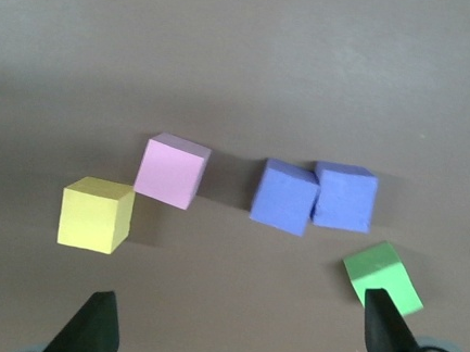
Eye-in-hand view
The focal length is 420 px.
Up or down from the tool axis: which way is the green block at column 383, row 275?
down
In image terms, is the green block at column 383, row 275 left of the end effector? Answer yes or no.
no
